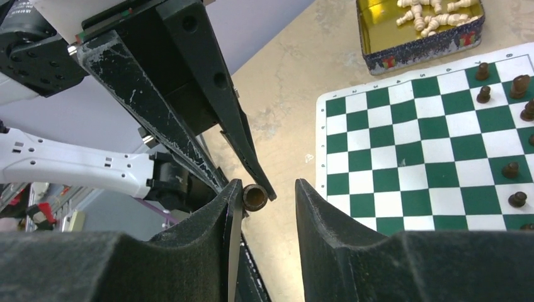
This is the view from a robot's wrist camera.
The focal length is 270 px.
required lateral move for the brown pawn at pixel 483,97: right
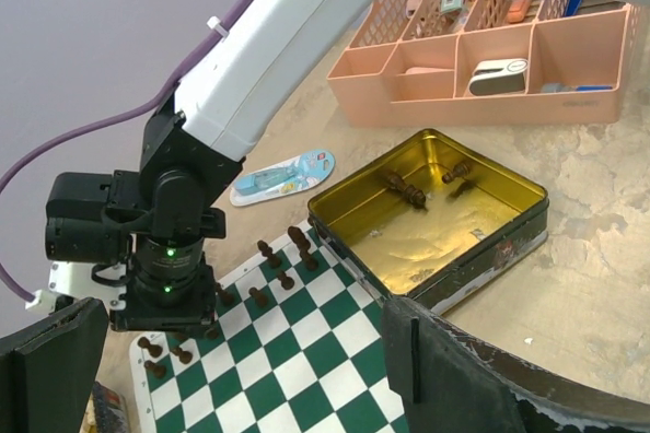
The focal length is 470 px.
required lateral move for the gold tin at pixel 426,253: right
